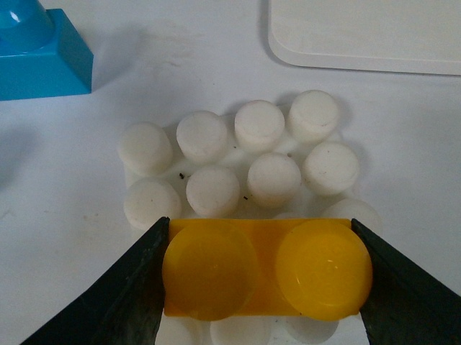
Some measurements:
Prompt: Please tell me how long the yellow block is. Measure in metres.
Response: 0.06

Prompt: Ignore everything else; how wide is the yellow block (metres)?
Response: 0.03

